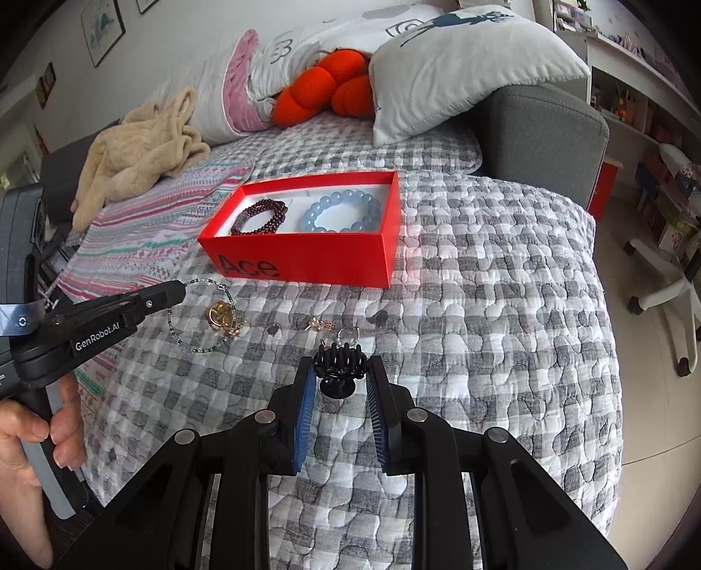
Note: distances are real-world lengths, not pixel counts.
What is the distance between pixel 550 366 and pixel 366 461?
0.475 feet

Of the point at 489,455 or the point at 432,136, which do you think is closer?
the point at 489,455

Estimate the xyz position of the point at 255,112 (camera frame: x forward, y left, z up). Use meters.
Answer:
(0.708, 0.291, 0.607)

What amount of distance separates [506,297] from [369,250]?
118mm

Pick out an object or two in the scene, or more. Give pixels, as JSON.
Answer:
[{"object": "thin green bead bracelet", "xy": [196, 316]}]

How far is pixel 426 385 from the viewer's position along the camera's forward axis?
16.3 centimetres

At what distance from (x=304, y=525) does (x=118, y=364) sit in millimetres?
268

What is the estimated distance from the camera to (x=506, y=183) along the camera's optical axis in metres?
0.285

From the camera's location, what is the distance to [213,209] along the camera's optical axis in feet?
1.493

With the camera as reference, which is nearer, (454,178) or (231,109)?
(454,178)

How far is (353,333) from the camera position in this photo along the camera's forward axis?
0.646 feet

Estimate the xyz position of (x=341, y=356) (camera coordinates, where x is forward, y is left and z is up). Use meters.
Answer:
(0.118, 0.001, -0.027)

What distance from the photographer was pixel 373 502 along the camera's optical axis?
0.399 feet

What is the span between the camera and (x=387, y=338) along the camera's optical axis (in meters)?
0.191

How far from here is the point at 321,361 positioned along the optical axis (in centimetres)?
11.9

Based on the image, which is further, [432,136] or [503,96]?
[432,136]

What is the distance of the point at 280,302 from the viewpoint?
0.778 ft

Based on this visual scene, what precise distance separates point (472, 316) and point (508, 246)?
94 millimetres
